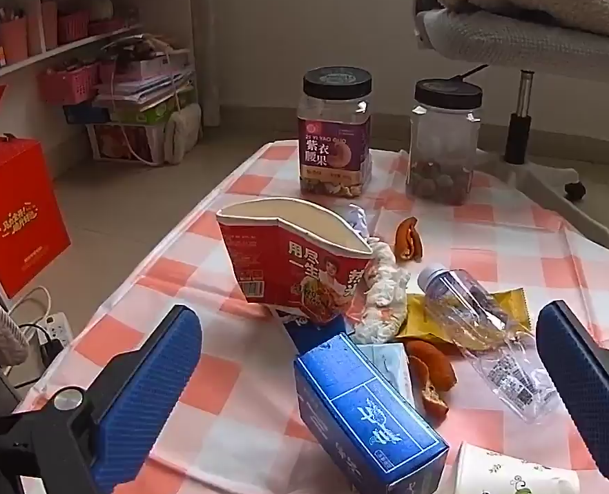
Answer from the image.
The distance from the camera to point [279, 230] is 37 cm.
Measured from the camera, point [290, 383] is 35 cm away.
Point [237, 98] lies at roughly 152 cm from the camera.
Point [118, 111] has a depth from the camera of 123 cm.
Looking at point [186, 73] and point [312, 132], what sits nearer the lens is point [312, 132].
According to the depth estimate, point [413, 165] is 56 cm from the camera.
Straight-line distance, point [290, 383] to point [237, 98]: 137 cm.
